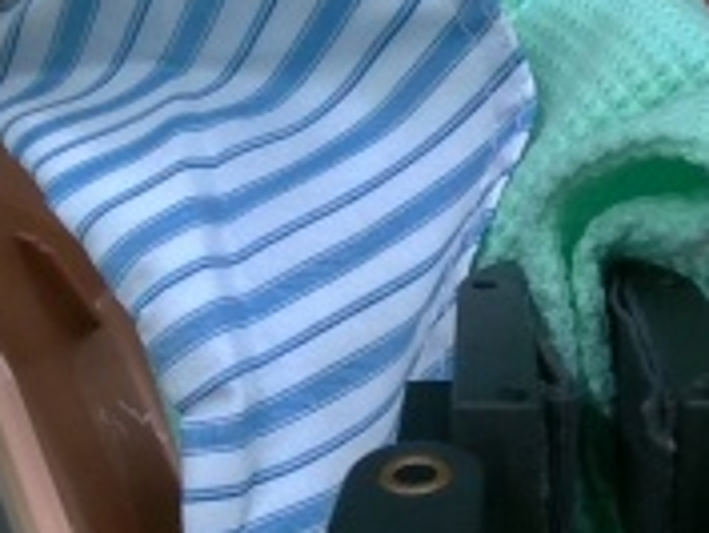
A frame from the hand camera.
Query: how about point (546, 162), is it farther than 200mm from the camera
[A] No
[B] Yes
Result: A
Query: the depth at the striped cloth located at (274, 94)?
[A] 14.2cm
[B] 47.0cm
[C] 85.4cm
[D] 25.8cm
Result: A
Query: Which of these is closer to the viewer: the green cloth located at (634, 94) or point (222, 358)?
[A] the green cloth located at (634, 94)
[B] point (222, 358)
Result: A
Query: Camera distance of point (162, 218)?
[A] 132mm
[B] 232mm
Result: A
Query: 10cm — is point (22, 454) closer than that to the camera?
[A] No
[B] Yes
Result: A
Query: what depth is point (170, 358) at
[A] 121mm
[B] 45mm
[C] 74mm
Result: A
